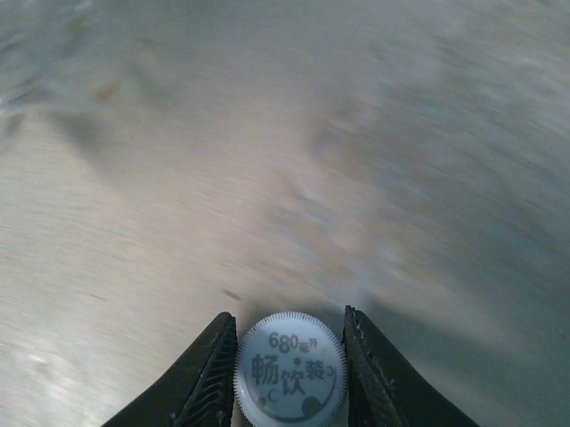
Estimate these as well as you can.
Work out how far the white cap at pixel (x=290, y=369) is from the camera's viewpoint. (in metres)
0.085
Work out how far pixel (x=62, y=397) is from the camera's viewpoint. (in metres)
0.097
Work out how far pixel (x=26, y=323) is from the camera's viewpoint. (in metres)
0.104
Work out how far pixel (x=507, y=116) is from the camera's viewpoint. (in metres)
0.125
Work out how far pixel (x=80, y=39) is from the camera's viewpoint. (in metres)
0.141
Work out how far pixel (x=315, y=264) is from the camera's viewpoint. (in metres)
0.109
